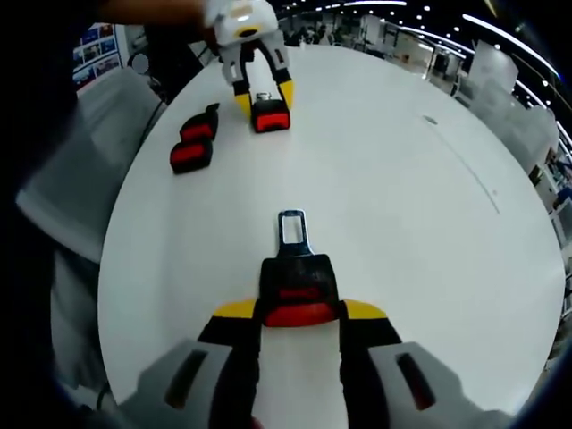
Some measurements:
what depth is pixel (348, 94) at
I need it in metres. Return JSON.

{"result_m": 0.338}

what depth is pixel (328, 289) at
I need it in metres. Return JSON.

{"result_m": 0.110}

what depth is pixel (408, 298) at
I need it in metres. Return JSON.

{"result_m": 0.128}

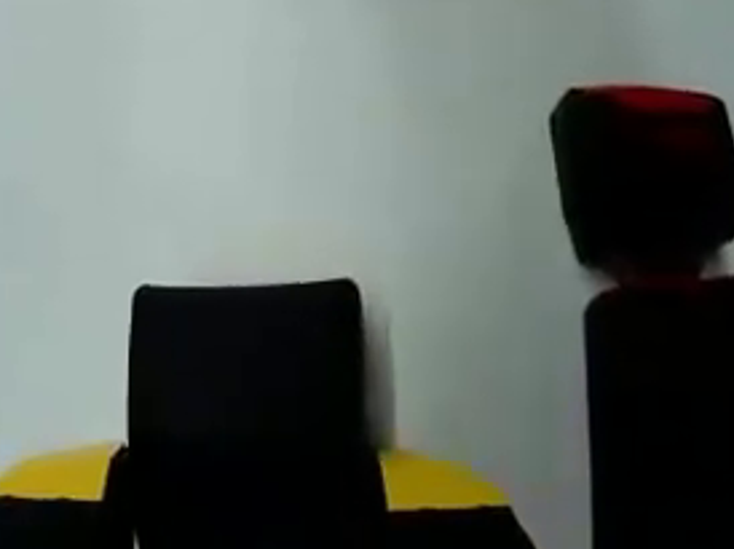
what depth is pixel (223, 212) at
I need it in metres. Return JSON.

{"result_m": 0.154}

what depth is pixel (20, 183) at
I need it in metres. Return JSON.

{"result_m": 0.154}

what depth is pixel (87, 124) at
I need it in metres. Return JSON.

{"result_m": 0.160}

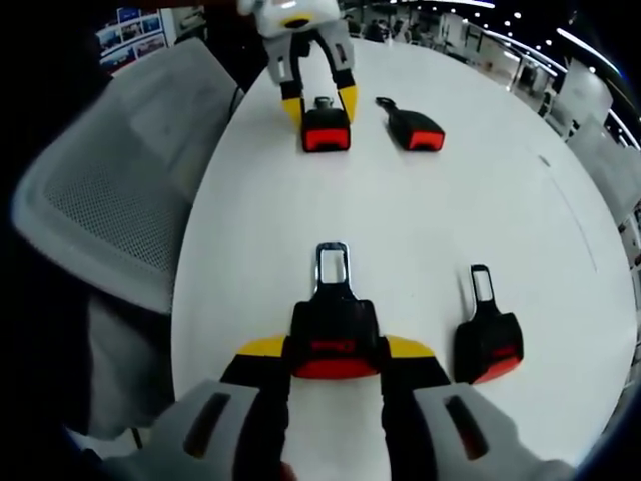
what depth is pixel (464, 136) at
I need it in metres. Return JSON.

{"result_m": 0.239}

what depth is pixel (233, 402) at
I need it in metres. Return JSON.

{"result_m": 0.049}

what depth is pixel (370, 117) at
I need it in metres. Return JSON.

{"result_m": 0.251}

